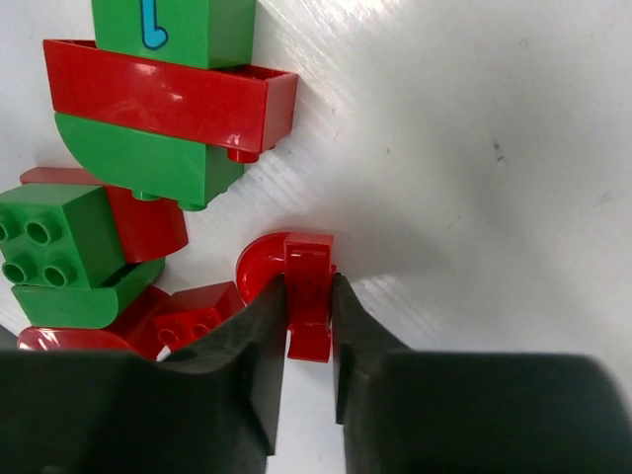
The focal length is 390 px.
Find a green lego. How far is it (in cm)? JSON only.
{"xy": [60, 242], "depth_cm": 12.2}
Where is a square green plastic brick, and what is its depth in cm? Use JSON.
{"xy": [196, 34], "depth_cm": 9.2}
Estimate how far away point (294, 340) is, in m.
0.144
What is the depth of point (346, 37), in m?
0.114
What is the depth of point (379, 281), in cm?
14.9
